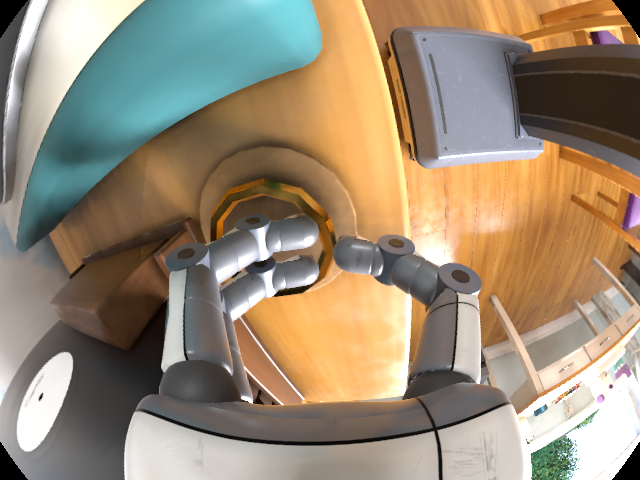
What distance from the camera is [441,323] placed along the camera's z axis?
0.060m

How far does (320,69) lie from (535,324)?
240.3 cm

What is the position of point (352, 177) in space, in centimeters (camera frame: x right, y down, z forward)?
(1.7, -3.2, 11.2)

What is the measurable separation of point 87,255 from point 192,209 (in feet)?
0.708

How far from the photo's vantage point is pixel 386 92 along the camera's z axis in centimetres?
8.9

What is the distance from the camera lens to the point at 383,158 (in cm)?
10.5

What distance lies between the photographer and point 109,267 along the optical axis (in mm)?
122

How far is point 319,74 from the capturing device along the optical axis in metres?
0.087

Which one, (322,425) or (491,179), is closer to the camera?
(322,425)

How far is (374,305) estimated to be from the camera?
155 mm

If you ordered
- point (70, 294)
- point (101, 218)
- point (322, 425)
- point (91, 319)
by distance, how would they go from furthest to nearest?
1. point (101, 218)
2. point (70, 294)
3. point (91, 319)
4. point (322, 425)

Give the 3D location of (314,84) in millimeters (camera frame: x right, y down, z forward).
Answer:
(-3, -73, 90)

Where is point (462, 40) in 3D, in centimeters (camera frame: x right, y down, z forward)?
(41.0, -57.3, 38.0)

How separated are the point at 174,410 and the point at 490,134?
2.671ft

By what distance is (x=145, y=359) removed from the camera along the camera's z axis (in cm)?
7.9

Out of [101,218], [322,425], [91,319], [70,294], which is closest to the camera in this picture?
[322,425]

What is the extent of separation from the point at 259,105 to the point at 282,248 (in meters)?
0.072

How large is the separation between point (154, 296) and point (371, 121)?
15.8cm

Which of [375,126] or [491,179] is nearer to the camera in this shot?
[375,126]

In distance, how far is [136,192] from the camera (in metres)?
0.128

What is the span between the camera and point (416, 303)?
1.211m

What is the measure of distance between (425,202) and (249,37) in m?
1.005

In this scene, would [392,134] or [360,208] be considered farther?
[360,208]
